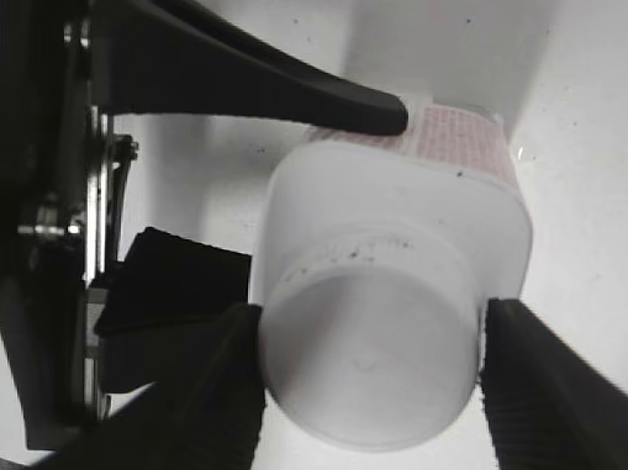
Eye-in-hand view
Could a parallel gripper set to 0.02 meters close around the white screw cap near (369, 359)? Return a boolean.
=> false
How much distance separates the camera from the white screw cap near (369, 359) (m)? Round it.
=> about 0.10 meters
